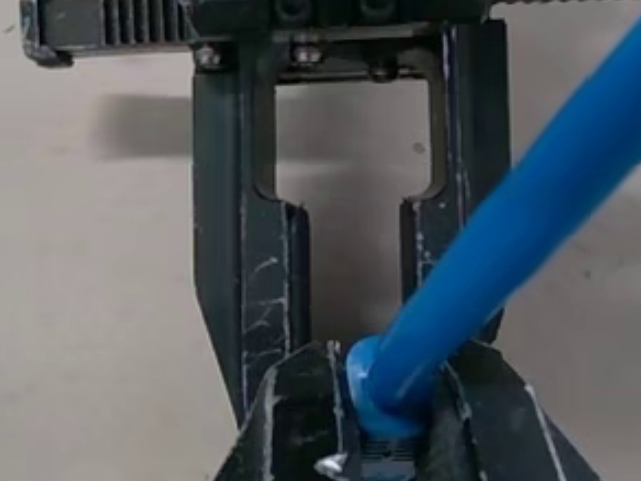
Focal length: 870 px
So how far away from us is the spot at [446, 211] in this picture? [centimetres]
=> ~12.4cm
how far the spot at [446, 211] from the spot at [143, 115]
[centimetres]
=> ~6.5cm
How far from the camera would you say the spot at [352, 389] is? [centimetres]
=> ~8.0cm
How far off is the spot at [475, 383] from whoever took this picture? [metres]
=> ~0.080m
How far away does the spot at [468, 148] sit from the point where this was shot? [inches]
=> ~4.9in
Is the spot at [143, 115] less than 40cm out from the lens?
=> Yes
